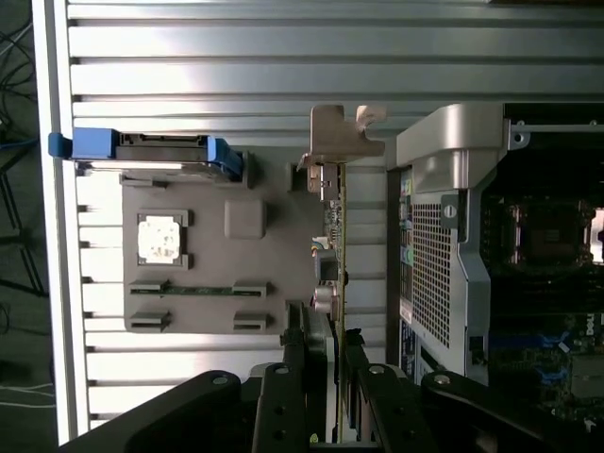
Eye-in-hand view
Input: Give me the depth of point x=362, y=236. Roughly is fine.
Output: about 42 centimetres
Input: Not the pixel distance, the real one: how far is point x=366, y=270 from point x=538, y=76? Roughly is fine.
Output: about 29 centimetres
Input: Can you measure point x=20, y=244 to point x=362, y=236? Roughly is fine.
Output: about 129 centimetres
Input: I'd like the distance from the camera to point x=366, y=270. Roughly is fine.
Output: about 42 centimetres
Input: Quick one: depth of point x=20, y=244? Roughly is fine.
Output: about 123 centimetres
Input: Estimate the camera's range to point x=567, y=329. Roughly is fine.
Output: about 41 centimetres
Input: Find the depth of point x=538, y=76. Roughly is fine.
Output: about 41 centimetres
